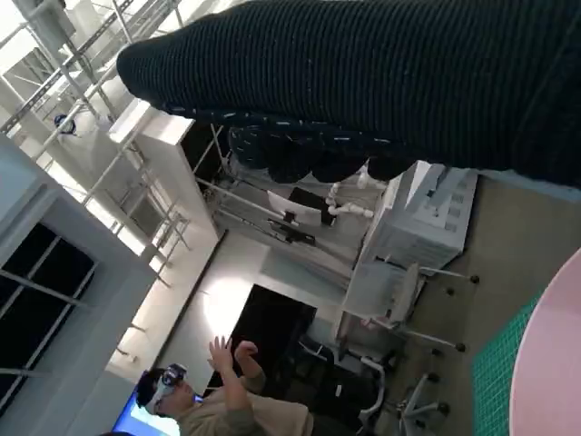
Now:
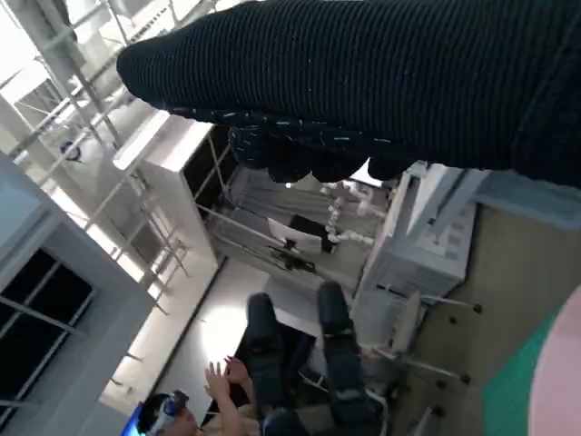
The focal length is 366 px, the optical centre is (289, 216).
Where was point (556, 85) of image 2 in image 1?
on the gripper
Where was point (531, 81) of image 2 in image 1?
on the gripper
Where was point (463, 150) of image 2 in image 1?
on the gripper
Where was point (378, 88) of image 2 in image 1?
on the gripper
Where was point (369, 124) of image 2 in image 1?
on the gripper
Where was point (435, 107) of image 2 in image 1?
on the gripper
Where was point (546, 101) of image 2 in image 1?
on the gripper
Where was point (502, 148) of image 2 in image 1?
on the gripper
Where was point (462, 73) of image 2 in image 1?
on the gripper
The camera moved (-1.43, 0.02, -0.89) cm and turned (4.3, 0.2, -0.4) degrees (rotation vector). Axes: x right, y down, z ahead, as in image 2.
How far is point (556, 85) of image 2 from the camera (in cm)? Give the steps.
Match in image 1: it moves with the camera, so can't triangulate
Depth by eye ≈ 5.2 cm
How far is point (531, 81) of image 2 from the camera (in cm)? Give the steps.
Match in image 1: it moves with the camera, so can't triangulate
Depth by eye ≈ 5.5 cm
